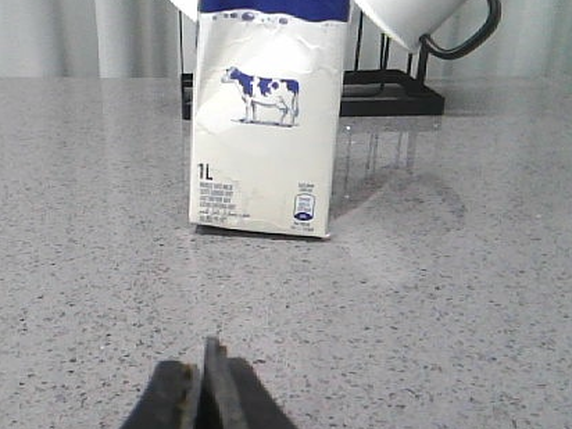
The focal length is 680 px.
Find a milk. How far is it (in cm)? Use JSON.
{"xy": [272, 17], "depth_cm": 31.8}
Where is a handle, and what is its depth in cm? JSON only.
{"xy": [494, 10], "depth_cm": 52.5}
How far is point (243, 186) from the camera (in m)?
0.354
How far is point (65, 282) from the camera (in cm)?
32.6
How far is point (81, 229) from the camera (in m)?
0.382
